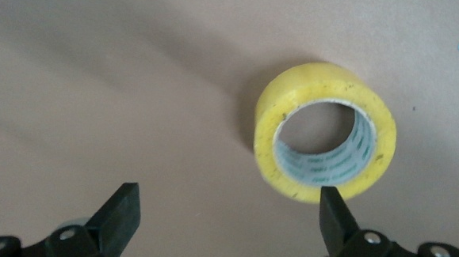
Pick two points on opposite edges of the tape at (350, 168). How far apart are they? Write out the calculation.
True size ≈ 10.8 cm
Opposite edges: (255, 129), (395, 136)
Size in the image = √((395 − 255)² + (136 − 129)²) = 140 px
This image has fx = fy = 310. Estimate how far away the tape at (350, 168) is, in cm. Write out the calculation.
Depth = focal length × true size / size in the image = 310 × 10.8 / 140 = 23.9 cm
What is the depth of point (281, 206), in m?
0.314
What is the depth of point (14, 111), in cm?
28.6
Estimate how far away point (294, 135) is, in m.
0.286
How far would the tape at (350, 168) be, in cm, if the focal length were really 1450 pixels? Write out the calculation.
Depth = focal length × true size / size in the image = 1450 × 10.8 / 140 = 111.9 cm
